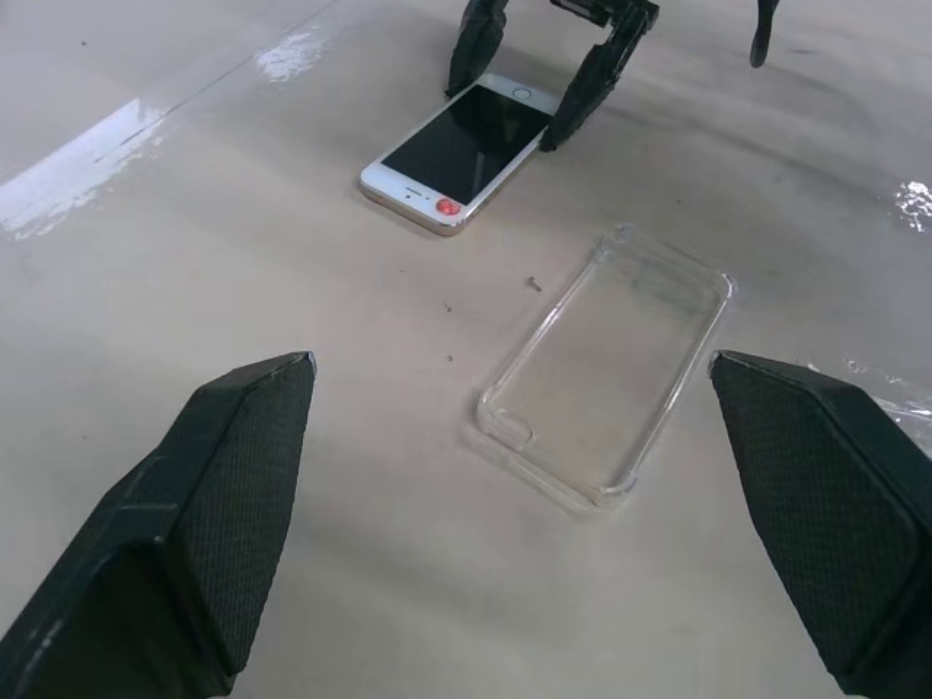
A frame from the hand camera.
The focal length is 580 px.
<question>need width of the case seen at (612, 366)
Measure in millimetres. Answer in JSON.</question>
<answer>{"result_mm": 62}</answer>
